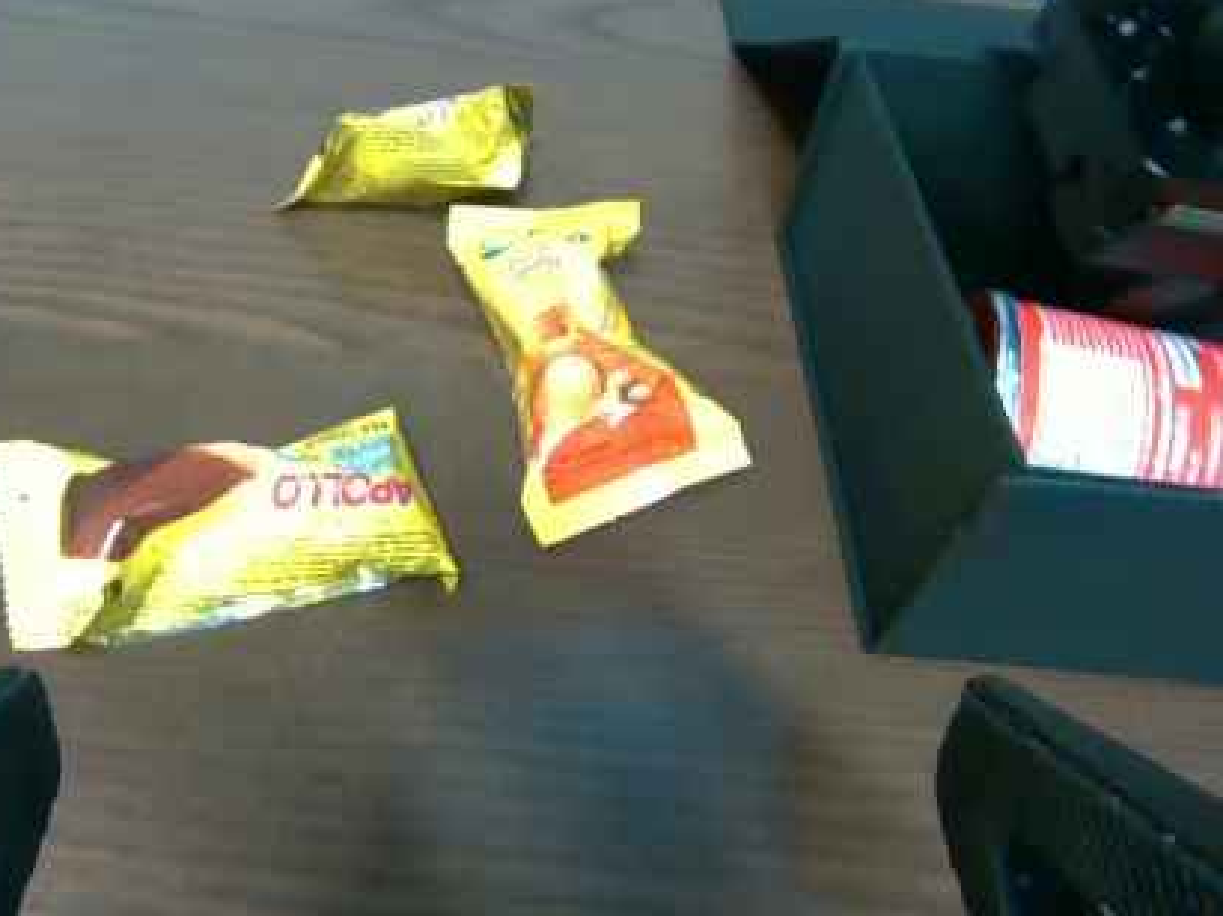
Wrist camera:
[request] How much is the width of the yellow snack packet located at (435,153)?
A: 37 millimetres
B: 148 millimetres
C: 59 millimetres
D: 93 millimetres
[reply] A: 37 millimetres
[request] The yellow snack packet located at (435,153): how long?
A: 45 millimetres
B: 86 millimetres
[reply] B: 86 millimetres
